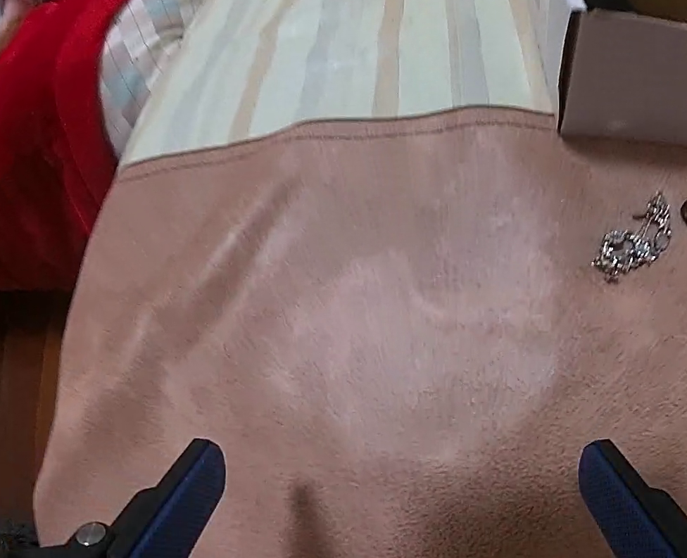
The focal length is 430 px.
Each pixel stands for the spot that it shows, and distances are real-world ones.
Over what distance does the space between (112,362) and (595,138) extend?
0.808 feet

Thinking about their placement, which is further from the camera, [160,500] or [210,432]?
[210,432]

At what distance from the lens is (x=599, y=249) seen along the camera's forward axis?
0.470ft

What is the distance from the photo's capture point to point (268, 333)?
16.9 cm

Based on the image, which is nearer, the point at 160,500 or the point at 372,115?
the point at 160,500

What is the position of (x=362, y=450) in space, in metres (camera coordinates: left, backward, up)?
(-0.006, -0.142, -0.060)

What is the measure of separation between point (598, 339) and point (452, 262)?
62 millimetres

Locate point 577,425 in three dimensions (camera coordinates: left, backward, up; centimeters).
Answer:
(-7.8, -12.3, -4.9)

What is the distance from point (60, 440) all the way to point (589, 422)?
23.3cm

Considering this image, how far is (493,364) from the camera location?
0.140 meters

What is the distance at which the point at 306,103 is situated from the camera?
0.214 meters

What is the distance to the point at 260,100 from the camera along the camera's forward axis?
0.226 m

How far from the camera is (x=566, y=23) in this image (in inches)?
4.56

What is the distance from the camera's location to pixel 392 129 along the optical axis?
0.625ft

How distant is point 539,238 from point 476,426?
0.245 ft

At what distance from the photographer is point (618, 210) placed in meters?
0.147

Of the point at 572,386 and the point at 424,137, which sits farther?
the point at 424,137

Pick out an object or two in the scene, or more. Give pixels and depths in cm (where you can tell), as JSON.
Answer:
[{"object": "bed", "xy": [45, 72]}, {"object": "tabletop", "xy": [362, 22], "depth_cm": 23.1}]
